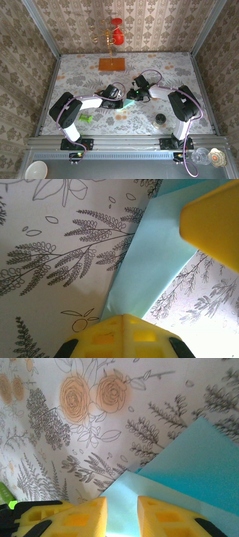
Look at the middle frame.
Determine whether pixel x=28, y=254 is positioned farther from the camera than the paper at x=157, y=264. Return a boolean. false
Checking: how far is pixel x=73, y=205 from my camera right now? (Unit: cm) 7 cm
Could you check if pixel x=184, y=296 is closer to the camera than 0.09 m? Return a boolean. false
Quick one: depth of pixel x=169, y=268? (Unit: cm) 10 cm
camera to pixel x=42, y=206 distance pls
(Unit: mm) 66 mm
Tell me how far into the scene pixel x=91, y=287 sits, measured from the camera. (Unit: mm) 83 mm
